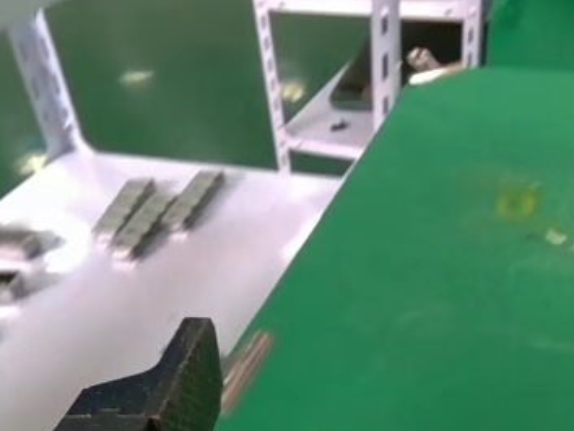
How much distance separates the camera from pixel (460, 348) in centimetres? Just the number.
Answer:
45.8
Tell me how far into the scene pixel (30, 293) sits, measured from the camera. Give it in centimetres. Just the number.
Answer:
72.6
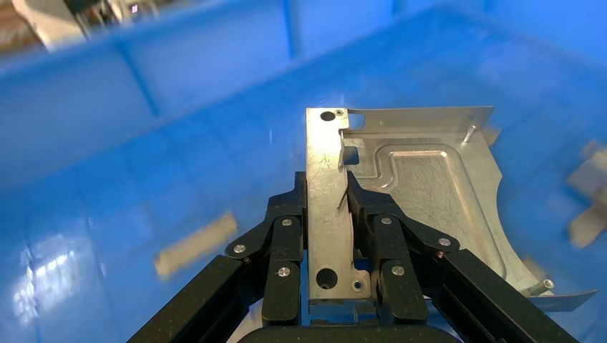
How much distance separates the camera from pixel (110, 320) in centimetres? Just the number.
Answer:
21.4
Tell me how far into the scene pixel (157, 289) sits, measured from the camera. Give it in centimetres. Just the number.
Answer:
22.7
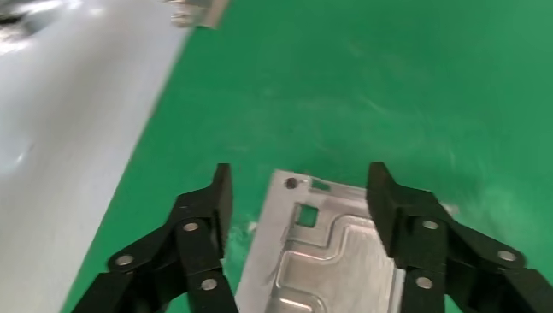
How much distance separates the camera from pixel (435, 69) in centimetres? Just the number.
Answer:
28.9
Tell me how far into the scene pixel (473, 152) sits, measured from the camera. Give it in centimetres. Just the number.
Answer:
25.4
